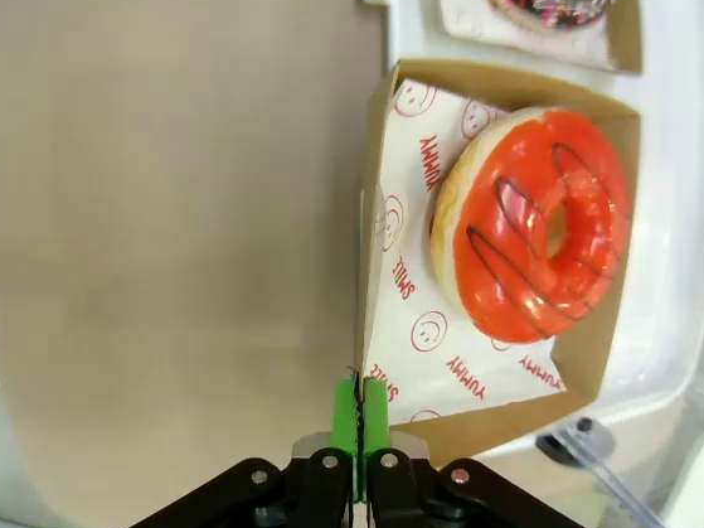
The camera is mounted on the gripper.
How far is the red donut at (489, 274) from me, looking through this camera, in m? Number only. 0.145
please estimate depth for the cardboard tray at (513, 81)
Report lengths in m. Number only. 0.144
Estimate how far from the lens pixel (81, 203) is. Report lengths in m. Number only. 0.231
Depth estimate for pixel (603, 417), please. Report lengths in m. Number only. 0.309
How far away does pixel (277, 507) sit from the point where this was shot, in m? Number only. 0.092
